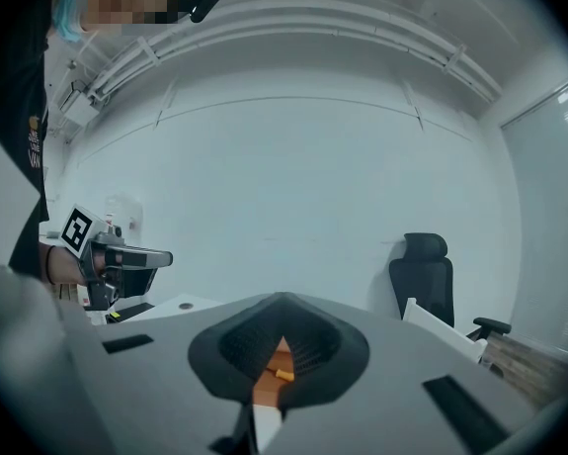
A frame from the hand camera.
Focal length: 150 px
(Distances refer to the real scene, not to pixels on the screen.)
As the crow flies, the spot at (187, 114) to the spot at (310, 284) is 68.2 in.
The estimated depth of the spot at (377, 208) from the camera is 33.5 in.
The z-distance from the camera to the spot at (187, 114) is 39.7 in.
